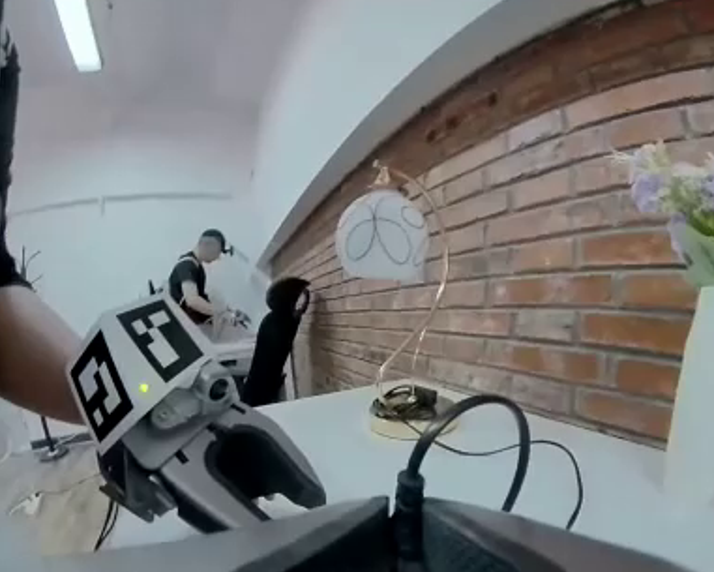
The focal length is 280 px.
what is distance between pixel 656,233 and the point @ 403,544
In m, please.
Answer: 0.46 m.
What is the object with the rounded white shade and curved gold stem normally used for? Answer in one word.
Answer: Lighting
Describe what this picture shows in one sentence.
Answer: A gripper device with black-and-white square markers is held over a white table with a lamp and a vase of flowers, beside a brick wall, while a person in a cap works in the background.
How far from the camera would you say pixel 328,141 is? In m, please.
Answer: 0.96 m.
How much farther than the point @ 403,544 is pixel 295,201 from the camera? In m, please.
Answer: 1.24 m.
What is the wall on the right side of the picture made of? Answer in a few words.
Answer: Reddish-brown bricks
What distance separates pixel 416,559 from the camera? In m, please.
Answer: 0.08 m.
